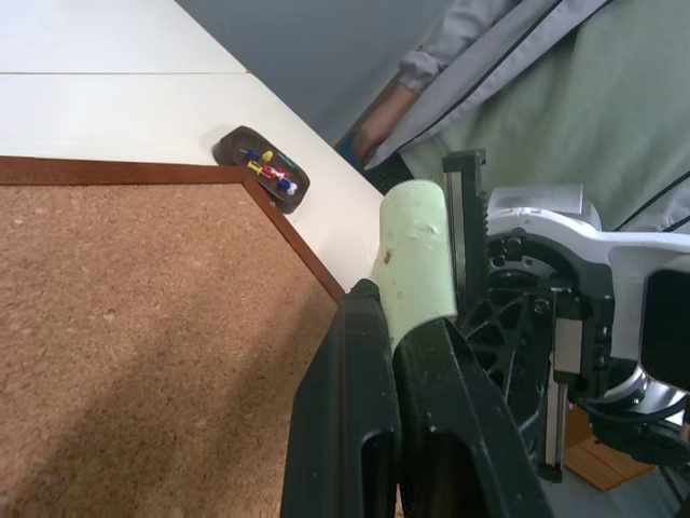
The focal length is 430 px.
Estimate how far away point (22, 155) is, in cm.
21.7
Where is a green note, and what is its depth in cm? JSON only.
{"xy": [415, 259], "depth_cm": 8.0}
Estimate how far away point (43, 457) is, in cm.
13.6
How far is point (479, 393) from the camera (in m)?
0.06
